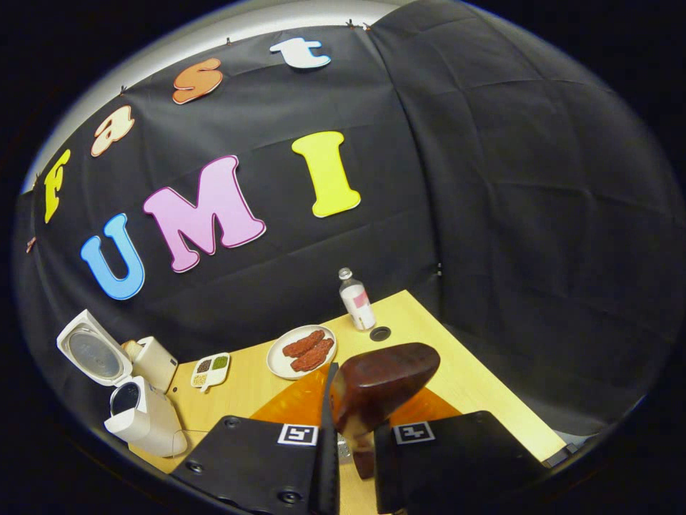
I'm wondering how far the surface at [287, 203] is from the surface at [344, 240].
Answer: About 9.0in, straight-line.
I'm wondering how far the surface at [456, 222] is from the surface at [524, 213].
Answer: About 10.5in, straight-line.
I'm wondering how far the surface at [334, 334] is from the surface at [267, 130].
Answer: About 27.8in, straight-line.
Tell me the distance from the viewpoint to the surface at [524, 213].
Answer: Looks like 19.2in.
